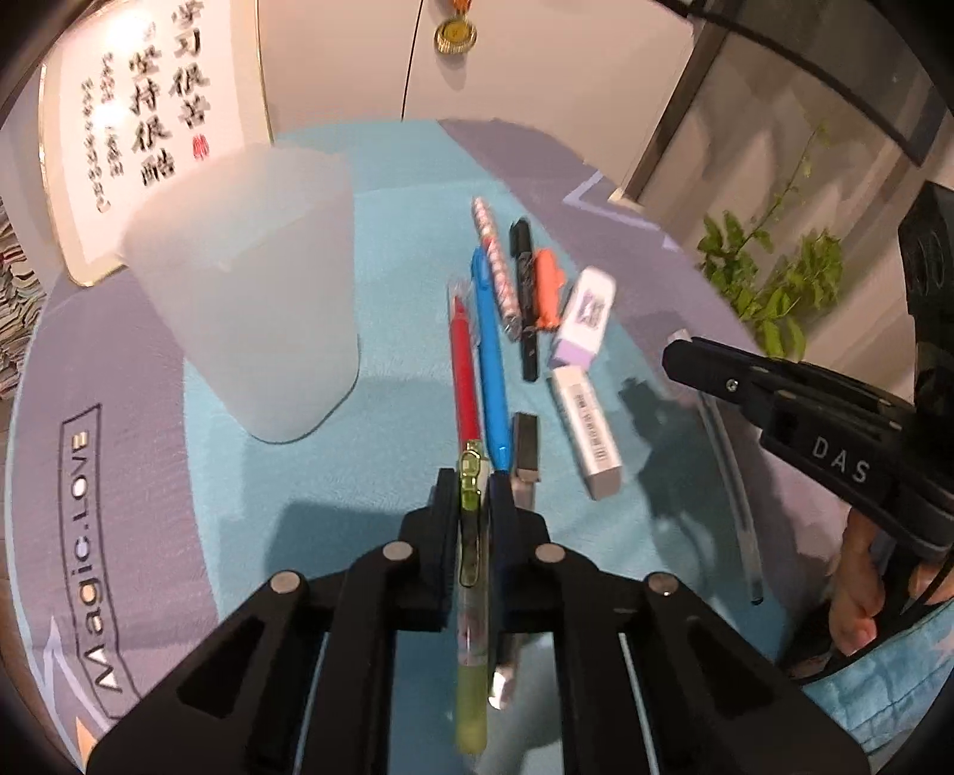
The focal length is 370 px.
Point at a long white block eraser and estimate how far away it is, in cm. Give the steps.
Position in the image: (588, 430)
Endpoints: (564, 365), (612, 495)
Size in the image = sqrt((612 - 564)**2 + (495 - 365)**2) = 139 px
Physical size ~ 6.5 cm
Depth = focal length * physical size / size in the image = 370 * 6.5 / 139 = 17.3 cm
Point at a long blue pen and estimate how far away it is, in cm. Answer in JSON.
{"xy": [489, 352], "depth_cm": 17.4}
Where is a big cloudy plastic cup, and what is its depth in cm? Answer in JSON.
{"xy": [251, 287], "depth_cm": 7.1}
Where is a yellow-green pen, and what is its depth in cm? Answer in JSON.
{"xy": [470, 597], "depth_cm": 9.9}
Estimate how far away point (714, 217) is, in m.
0.607
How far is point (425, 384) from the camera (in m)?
0.167
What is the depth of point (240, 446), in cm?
13.1
